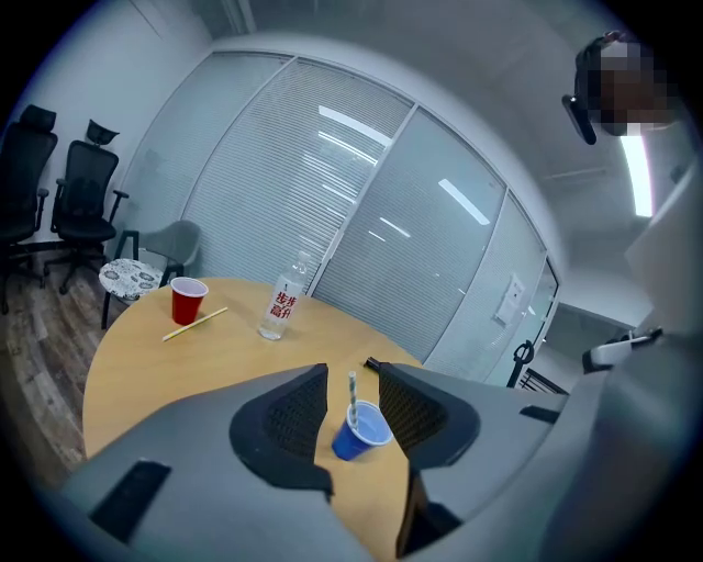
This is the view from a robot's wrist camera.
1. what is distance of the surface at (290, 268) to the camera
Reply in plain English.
Estimated at 37.6 cm.
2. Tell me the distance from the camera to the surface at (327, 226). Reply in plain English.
I'd estimate 98.7 cm.
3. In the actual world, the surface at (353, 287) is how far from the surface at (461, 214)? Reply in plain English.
It's about 100.5 cm.
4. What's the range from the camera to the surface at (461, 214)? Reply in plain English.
The surface at (461, 214) sits about 108.7 cm away.
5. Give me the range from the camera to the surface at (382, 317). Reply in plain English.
113.8 cm or so.
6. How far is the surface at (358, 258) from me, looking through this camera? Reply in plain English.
That's 104.5 cm.
